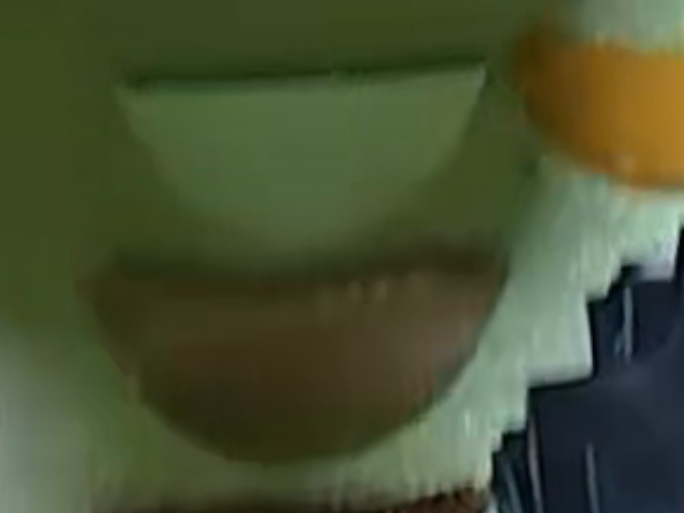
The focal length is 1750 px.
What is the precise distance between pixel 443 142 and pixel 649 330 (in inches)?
3.49

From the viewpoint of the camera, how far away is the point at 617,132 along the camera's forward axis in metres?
0.565

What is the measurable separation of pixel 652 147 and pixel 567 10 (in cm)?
5.6

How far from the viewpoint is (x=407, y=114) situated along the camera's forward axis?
0.559 metres

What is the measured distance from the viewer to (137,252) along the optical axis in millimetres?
560

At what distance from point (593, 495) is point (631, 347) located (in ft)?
0.168

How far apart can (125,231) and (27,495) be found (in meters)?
0.088

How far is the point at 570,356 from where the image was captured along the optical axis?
1.820 feet

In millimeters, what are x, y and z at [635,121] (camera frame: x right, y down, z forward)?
(96, -44, 567)

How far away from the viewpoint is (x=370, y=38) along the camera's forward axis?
0.571 metres

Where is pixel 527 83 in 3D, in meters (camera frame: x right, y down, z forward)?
(0.061, -0.057, 0.571)

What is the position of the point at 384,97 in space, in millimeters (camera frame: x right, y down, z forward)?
(14, -51, 562)

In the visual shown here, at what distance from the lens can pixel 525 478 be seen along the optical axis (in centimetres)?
53.1

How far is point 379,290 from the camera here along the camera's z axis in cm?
54.7

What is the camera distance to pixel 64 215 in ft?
1.846

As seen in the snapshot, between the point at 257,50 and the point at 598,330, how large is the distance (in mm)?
142

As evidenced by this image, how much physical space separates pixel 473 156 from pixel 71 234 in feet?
0.423

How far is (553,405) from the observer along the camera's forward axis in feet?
1.759
